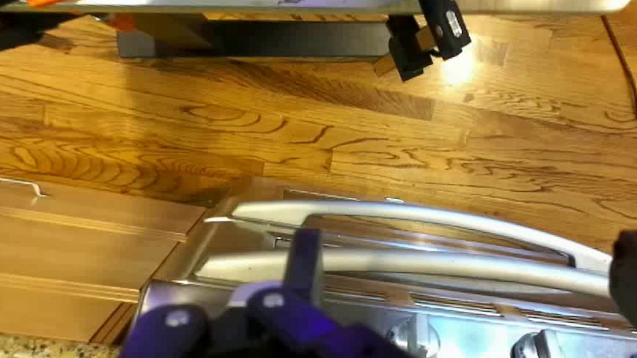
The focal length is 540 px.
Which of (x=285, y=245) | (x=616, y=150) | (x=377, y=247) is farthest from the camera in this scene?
(x=616, y=150)

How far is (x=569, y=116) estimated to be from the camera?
1.585 meters

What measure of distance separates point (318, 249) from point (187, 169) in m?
1.395

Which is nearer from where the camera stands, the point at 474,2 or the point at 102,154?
the point at 474,2

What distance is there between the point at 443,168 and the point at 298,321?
1508mm

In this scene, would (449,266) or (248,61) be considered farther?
(248,61)

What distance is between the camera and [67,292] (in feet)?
2.115

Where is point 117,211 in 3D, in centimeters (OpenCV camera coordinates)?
(-40.2, 6.7, 112.7)

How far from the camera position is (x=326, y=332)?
0.098 metres

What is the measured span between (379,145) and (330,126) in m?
0.151

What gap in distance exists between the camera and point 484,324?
0.527 m

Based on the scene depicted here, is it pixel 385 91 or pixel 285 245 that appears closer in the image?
pixel 285 245

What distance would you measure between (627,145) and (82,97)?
157.2 centimetres

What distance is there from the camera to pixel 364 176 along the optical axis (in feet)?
5.073

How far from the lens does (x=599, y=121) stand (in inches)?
62.67

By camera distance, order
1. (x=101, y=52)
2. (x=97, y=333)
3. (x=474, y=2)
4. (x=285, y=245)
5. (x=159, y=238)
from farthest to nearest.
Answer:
(x=101, y=52), (x=159, y=238), (x=285, y=245), (x=97, y=333), (x=474, y=2)

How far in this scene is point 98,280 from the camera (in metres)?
0.702

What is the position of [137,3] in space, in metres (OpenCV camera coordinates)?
(-0.139, -0.136, 0.441)

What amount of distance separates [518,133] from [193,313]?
1.604 m

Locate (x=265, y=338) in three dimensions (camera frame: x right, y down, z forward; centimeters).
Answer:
(-1.0, 3.2, 10.8)

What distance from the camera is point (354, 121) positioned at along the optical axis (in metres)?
1.531

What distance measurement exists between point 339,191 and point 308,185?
90mm

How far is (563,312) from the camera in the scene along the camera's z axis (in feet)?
1.867
